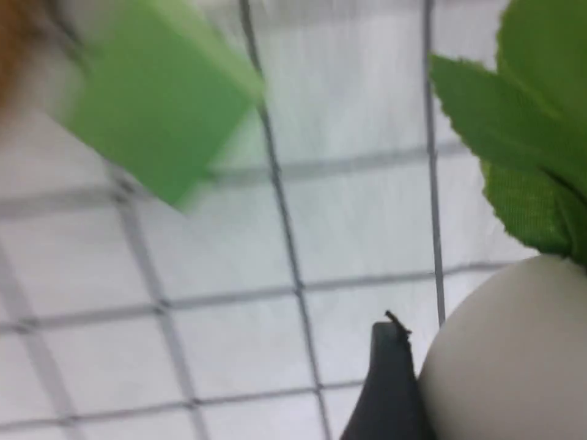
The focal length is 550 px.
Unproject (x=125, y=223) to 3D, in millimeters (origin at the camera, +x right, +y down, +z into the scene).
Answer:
(-56, 1, 189)

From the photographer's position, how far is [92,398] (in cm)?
21.9

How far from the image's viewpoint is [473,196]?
18.2 cm

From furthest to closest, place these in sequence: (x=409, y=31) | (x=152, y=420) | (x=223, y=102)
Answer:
(x=152, y=420)
(x=409, y=31)
(x=223, y=102)

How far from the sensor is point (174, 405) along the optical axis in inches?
8.62

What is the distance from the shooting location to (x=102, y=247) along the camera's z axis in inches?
7.60

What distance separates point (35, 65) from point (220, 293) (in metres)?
0.09

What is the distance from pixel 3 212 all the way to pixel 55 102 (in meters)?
0.04

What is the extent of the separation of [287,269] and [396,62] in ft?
0.26

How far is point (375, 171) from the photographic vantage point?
0.585 ft

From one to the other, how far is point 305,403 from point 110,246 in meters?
0.10

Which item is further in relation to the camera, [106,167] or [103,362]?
[103,362]

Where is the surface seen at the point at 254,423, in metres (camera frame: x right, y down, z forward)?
(-0.016, 0.081, 0.221)

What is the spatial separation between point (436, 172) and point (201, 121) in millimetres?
80

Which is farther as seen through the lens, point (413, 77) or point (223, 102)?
point (413, 77)

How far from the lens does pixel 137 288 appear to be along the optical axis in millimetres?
200

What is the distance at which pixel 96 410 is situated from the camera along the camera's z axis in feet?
0.72

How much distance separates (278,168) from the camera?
7.03 inches

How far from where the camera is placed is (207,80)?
0.13 meters

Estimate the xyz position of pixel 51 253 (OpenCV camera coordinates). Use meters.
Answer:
(-0.083, 0.012, 0.194)

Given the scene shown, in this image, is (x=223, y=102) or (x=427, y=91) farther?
(x=427, y=91)

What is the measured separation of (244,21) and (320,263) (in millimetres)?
83

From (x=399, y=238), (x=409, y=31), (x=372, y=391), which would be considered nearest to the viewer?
(x=372, y=391)
